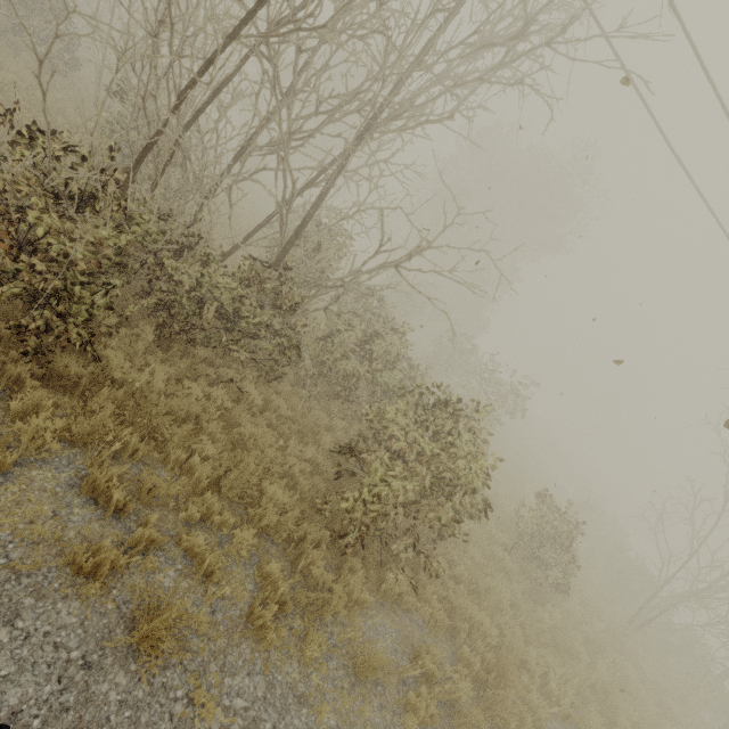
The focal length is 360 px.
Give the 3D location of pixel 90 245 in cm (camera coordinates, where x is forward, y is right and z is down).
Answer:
(467, -351, -153)

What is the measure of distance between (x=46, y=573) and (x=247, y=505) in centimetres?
264

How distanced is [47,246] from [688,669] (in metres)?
24.3

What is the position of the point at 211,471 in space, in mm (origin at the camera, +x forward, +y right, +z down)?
(5227, -2197, 1527)

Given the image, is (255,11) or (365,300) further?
(365,300)

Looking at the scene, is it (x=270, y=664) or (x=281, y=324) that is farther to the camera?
(x=281, y=324)

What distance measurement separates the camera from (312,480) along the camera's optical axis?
7359 mm

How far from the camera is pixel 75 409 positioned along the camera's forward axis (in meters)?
4.45

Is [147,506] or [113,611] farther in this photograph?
[147,506]

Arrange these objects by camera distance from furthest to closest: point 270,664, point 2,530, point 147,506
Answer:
point 147,506
point 270,664
point 2,530

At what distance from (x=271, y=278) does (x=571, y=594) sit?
13.0 meters

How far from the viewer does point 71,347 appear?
5.01 m

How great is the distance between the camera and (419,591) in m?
6.94

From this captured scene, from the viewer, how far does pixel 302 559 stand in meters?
5.35

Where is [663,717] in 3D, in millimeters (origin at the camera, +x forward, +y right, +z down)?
(10398, 8530, 10057)

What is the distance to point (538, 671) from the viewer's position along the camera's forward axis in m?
7.48

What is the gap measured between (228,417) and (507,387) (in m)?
13.9

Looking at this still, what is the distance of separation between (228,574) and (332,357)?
226 inches

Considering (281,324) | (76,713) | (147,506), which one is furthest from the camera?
(281,324)

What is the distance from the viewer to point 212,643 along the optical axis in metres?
3.89

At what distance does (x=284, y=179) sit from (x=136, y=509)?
5824mm

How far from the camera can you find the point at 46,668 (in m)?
2.94

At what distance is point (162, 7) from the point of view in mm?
13047
